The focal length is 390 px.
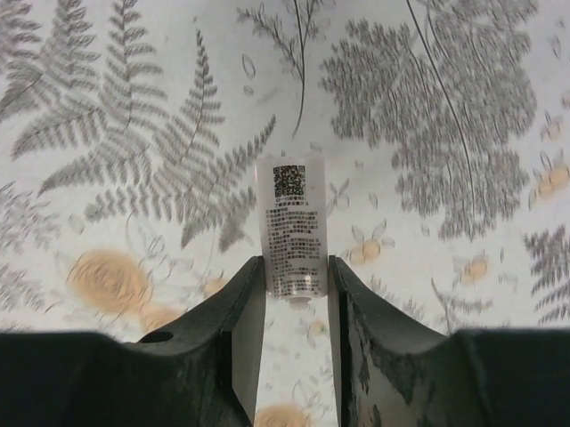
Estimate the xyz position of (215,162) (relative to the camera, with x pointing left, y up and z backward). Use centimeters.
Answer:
(3.1, 2.3, -17.2)

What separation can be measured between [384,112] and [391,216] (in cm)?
5.1

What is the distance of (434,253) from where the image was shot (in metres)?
0.196

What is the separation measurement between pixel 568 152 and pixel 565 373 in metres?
0.185

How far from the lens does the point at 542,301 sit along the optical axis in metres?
0.214

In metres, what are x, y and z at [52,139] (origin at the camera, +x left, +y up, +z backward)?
(0.099, 0.031, -0.166)

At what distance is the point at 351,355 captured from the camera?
76 millimetres

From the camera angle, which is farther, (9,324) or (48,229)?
(9,324)

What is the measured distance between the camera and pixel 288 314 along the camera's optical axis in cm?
21.2

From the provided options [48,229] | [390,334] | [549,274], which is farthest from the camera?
[549,274]

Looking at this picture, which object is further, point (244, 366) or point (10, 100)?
point (10, 100)

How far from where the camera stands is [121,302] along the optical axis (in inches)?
8.08

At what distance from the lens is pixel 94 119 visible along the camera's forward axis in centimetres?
16.2

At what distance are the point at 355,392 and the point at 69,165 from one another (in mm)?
157

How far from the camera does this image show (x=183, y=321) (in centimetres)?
8.6

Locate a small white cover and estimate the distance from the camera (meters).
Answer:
(295,218), 0.136 meters

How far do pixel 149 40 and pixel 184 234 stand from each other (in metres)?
0.086

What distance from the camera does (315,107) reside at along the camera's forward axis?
16.2cm
